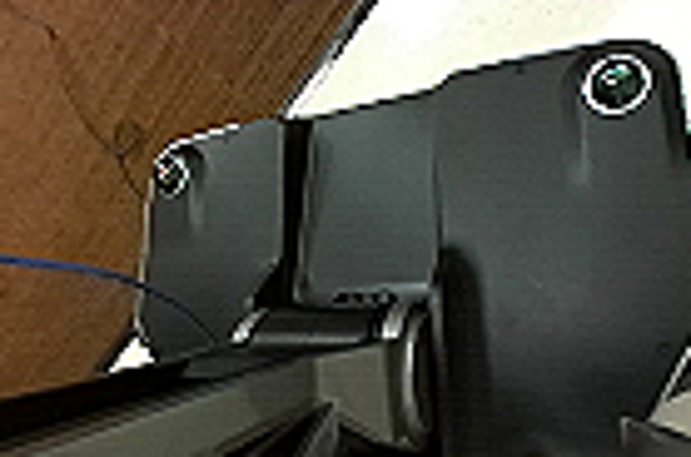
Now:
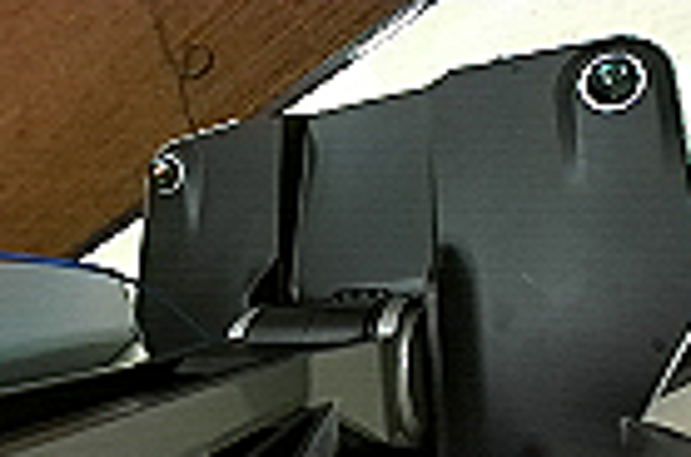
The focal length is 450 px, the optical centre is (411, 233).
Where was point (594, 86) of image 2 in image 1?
moved
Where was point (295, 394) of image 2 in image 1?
on the gripper
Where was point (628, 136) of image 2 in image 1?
moved
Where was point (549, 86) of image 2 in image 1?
moved
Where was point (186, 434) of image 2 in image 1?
on the gripper
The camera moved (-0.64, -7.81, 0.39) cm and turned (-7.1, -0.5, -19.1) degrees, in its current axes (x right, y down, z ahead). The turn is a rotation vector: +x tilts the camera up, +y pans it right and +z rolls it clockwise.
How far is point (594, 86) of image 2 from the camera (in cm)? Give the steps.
Same point in image 1: it moved, so can't triangulate
Depth by eye ≈ 40.1 cm
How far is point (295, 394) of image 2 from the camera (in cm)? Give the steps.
Same point in image 1: it moves with the camera, so can't triangulate
Depth by eye ≈ 23.7 cm
